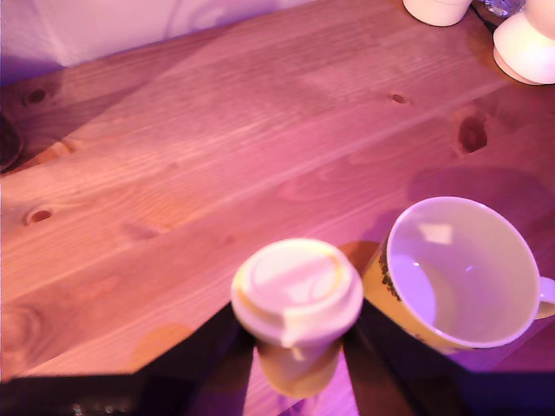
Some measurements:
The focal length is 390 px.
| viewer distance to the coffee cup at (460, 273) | 25.8 centimeters. |
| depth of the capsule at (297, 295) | 9.4 centimeters. |
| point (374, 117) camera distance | 35.2 centimeters. |
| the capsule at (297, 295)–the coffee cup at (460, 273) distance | 20.2 centimeters. |
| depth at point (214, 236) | 28.1 centimeters. |
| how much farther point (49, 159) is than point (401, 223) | 7.9 centimeters. |
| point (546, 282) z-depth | 22.5 centimeters. |
